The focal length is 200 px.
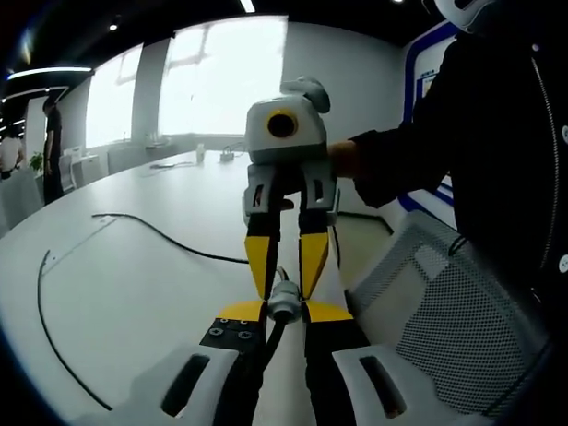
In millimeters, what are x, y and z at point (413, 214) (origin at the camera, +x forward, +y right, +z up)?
(218, 172, -2)

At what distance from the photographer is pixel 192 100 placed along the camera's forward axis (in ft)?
6.891

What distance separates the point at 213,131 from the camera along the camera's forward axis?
7.392ft

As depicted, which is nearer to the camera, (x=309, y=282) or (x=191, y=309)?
(x=309, y=282)

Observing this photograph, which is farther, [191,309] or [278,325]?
[191,309]

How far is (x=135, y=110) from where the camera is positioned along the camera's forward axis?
6.871ft

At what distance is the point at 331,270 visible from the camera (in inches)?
13.02

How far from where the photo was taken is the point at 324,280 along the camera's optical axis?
0.997 ft

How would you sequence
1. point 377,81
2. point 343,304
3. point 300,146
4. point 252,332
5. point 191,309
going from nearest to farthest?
point 252,332 → point 300,146 → point 191,309 → point 343,304 → point 377,81

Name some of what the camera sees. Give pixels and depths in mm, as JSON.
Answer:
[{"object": "gland", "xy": [282, 301], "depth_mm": 115}]

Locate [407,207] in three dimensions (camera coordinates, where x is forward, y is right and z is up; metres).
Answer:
(1.873, 1.376, 0.058)

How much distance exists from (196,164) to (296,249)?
1.018 m

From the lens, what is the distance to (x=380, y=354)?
49 mm

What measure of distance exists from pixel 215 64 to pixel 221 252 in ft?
8.759

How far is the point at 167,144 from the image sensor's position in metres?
2.132

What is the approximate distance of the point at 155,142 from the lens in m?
2.122

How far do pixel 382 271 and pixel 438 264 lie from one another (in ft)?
0.294

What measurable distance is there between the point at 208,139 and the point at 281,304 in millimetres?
2546
